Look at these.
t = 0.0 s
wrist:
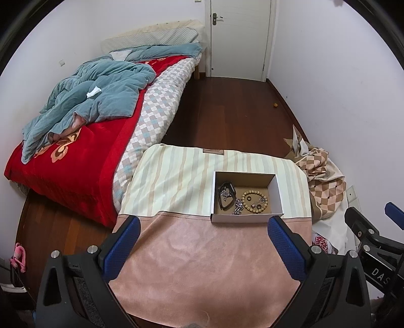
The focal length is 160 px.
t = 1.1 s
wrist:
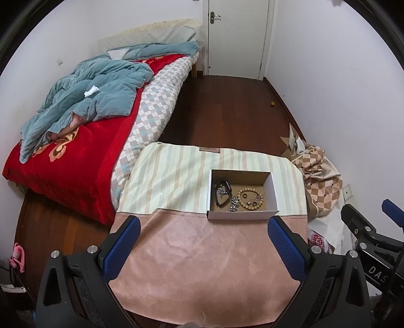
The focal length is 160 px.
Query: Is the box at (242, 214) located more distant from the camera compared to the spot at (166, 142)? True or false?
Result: False
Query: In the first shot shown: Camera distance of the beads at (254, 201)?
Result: 43.0 centimeters
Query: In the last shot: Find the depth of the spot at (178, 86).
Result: 93.8 centimeters
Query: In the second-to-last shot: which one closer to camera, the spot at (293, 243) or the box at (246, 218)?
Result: The spot at (293, 243)
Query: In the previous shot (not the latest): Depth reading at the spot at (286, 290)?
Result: 27.1 centimeters
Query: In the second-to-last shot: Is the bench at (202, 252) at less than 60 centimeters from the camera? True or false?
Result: True
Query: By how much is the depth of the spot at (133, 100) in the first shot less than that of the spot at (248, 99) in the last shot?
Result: 99.7 centimeters
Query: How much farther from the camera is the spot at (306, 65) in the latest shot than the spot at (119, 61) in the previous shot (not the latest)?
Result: 13.0 centimeters
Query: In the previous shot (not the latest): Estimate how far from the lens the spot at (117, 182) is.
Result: 44.0 centimeters
